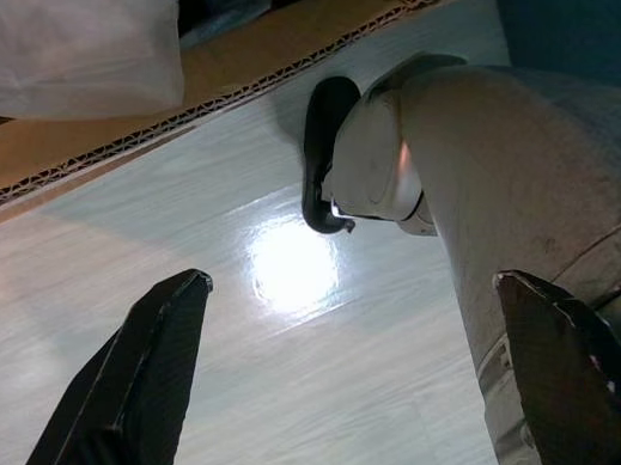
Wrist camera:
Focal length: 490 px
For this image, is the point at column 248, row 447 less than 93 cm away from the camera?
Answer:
yes
